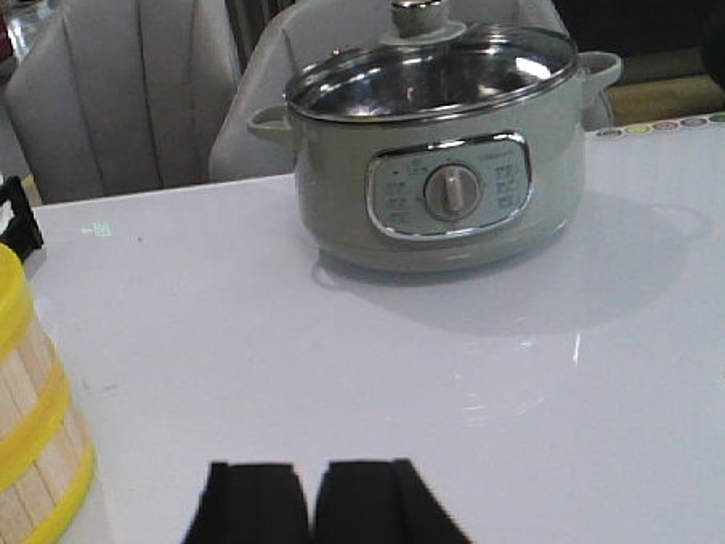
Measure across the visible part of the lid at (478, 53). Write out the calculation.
True span ~ 21.7 cm
Endpoints: (314, 64), (575, 47)
Span in pixels = sqrt((575 - 314)**2 + (64 - 47)**2) = 262 px
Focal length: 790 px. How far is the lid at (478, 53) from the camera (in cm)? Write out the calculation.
Distance = focal length * true span / span in pixels = 790 * 21.7 / 262 = 65.4 cm
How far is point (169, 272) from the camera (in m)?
0.74
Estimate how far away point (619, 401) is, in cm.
46.5
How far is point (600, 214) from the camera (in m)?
0.69
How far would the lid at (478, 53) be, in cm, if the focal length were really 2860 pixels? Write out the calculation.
Distance = focal length * true span / span in pixels = 2860 * 21.7 / 262 = 236.9 cm
